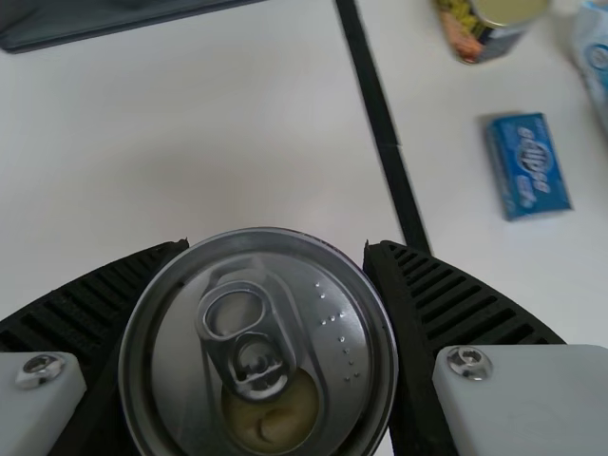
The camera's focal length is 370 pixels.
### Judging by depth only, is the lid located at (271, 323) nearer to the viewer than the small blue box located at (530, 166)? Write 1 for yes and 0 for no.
1

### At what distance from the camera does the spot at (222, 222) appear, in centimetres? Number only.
28.4

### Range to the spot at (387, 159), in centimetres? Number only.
29.3

